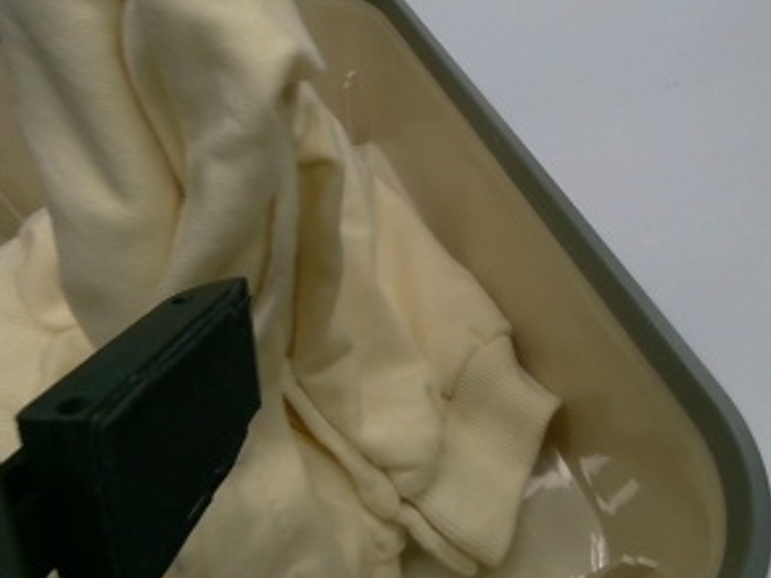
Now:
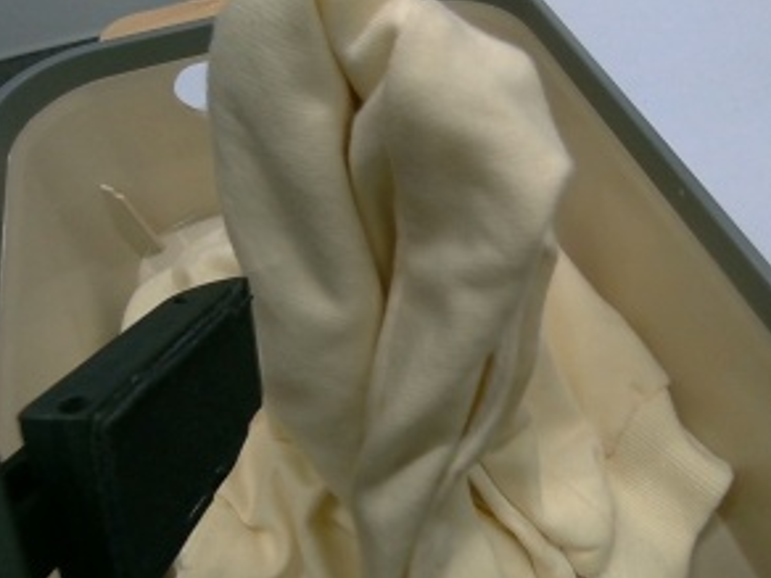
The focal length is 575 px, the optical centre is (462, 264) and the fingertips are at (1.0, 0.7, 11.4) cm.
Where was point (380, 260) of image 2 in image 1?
[173, 165]
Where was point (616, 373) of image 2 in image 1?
[456, 319]
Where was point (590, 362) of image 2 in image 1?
[433, 311]
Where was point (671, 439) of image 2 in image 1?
[504, 375]
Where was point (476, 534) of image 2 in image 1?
[286, 446]
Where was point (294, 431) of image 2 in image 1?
[100, 344]
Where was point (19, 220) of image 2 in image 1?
out of view
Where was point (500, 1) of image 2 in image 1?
out of view
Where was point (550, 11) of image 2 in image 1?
[404, 3]
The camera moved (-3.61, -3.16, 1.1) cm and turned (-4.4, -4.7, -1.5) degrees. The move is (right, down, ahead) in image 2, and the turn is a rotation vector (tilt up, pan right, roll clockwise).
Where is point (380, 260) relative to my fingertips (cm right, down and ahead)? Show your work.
Match in image 1: (173, 165)
Lens distortion: small
Corrected for the turn = (173, 165) rotated by (4.4, 4.7, 1.5) degrees = (229, 117)
Shift in x = 229 − 380 = -151 px
Pixels from centre = 229 − 462 = -233 px
Depth = (focal length × move right − pixels from centre × move ahead) / shift = (575 × (-3.61) − (-233) × 1.1) / (-151) = (-2075.75 − (-256.3)) / (-151) = -1819.45 / (-151) = 12.0 cm
Right of the camera = (x − centre x) × depth / focal length = (380 − 462) × 12.0 / 575 = -1.7 cm
Down from the camera = (y − centre y) × depth / focal length = (260 − 264) × 12.0 / 575 = -0.1 cm
From the fingertips = (right, down, depth) − fingertips = (-1.7, -0.1, 12.0) − (1.0, 0.7, 11.4) = (-2.7, -0.8, 0.6) cm
Between the fingers? maybe
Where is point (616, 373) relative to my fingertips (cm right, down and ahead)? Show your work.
Match in image 1: (456, 319)
Lens distortion: small
Corrected for the turn = (456, 319) rotated by (4.4, 4.7, 1.5) degrees = (502, 275)
Shift in x = 502 − 616 = -114 px
Pixels from centre = 502 − 462 = 40 px
Depth = (focal length × move right − pixels from centre × move ahead) / shift = (575 × (-3.61) − 40 × 1.1) / (-114) = (-2075.75 − 44) / (-114) = -2119.75 / (-114) = 18.6 cm
Right of the camera = (x − centre x) × depth / focal length = (616 − 462) × 18.6 / 575 = 5.0 cm
Down from the camera = (y − centre y) × depth / focal length = (373 − 264) × 18.6 / 575 = 3.5 cm
From the fingertips = (right, down, depth) − fingertips = (5.0, 3.5, 18.6) − (1.0, 0.7, 11.4) = (4.0, 2.8, 7.2) cm
Between the fingers? no
